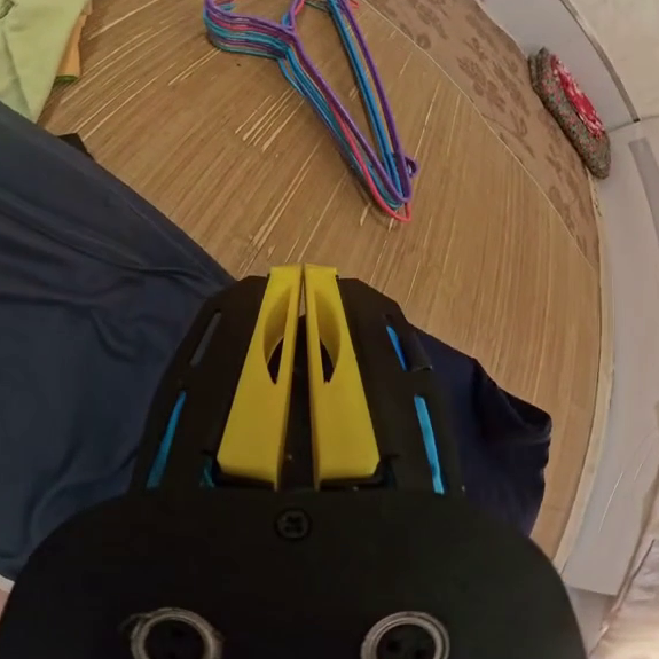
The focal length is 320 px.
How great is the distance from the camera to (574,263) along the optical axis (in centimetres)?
86.3

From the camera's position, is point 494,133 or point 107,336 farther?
point 494,133

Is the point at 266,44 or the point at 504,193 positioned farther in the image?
the point at 504,193

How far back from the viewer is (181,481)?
57 millimetres

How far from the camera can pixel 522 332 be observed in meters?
0.609

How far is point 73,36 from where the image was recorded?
0.169 meters

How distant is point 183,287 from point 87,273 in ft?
0.285

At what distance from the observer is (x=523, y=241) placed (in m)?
0.659

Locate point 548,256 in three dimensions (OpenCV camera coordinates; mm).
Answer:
(585, -166, 735)

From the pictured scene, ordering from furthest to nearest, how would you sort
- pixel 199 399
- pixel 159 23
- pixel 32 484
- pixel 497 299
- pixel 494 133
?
pixel 494 133 > pixel 497 299 > pixel 159 23 > pixel 32 484 > pixel 199 399

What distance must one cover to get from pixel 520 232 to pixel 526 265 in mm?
79

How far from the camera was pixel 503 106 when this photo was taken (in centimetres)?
75.8

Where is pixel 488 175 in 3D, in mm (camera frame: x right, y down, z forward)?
(361, -318, 610)

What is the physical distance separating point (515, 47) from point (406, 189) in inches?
61.62

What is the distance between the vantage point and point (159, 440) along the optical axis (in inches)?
2.47

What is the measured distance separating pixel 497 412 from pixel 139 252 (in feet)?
1.112

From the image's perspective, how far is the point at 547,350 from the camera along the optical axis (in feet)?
2.219

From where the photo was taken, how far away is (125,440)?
0.749ft

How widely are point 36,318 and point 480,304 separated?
0.606 m

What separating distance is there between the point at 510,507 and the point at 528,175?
0.868 metres

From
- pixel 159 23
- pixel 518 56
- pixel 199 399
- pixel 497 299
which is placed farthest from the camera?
pixel 518 56

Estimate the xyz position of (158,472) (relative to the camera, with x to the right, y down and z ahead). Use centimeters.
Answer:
(-3.4, 3.2, 5.9)
